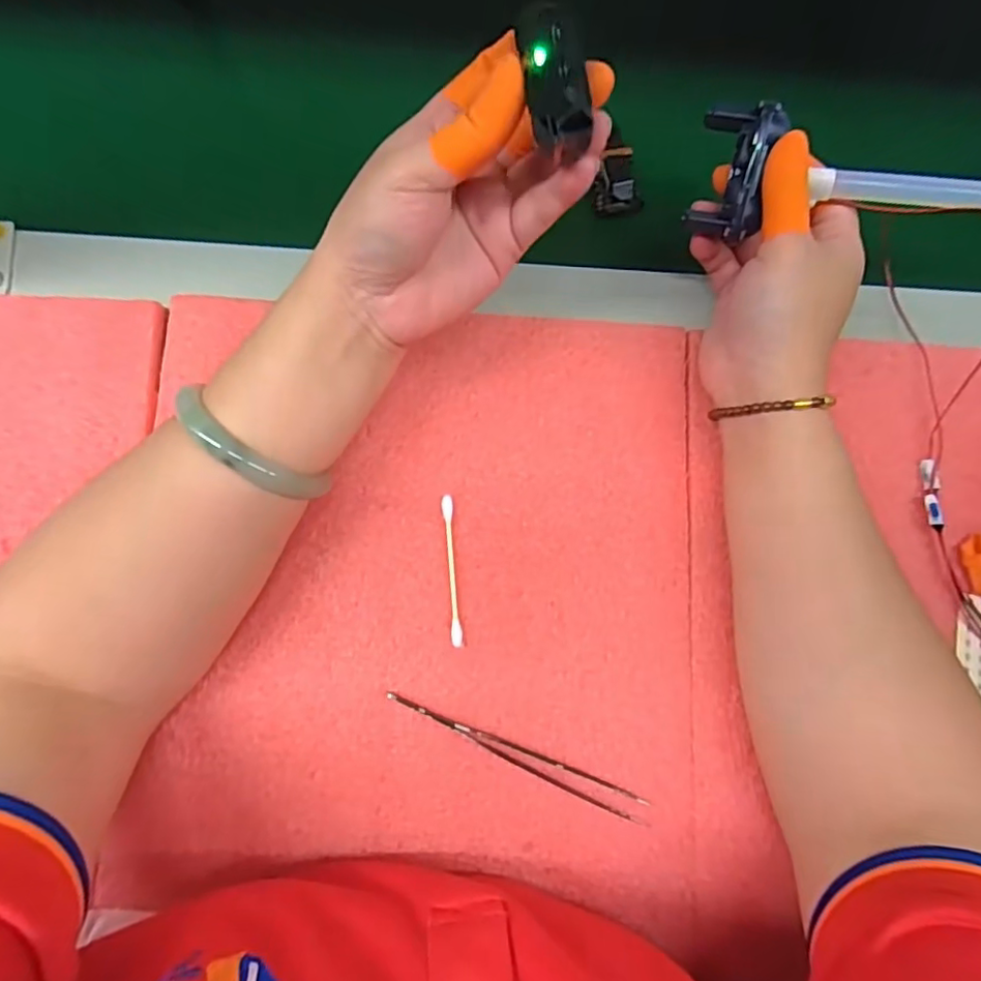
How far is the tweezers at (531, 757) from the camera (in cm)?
28.5
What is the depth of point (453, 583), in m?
0.295
